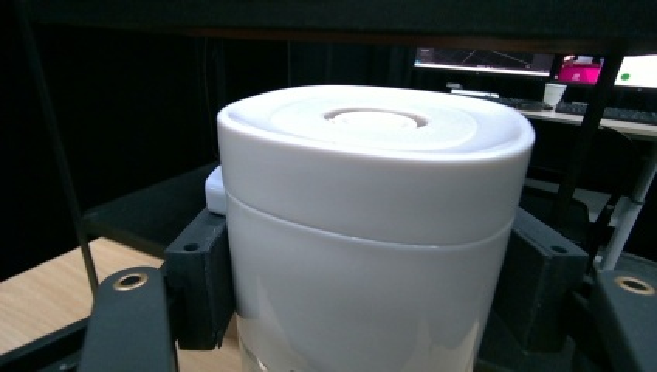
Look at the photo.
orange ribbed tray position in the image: not found
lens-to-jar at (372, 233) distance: 57 mm
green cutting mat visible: no
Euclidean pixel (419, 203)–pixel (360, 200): 10 mm
